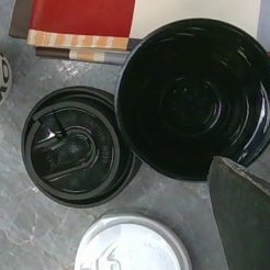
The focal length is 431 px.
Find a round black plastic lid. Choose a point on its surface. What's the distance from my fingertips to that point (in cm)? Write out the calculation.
Where the fingertips would meet: pixel (87, 168), depth ≈ 14.9 cm
Round black plastic lid: pixel (78, 147), depth ≈ 30.5 cm
Forward = object depth - fingertip depth = 30.5 - 14.9 = 15.6 cm
Right of the fingertips ≈ -0.9 cm
Down from the fingertips ≈ 0.7 cm
Distance = sqrt(forward^2 + right^2 + down^2) = sqrt(15.6^2 + (-0.9)^2 + 0.7^2) = 15.6 cm
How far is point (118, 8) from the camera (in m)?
0.350
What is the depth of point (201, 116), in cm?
32.1
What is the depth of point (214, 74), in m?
0.307
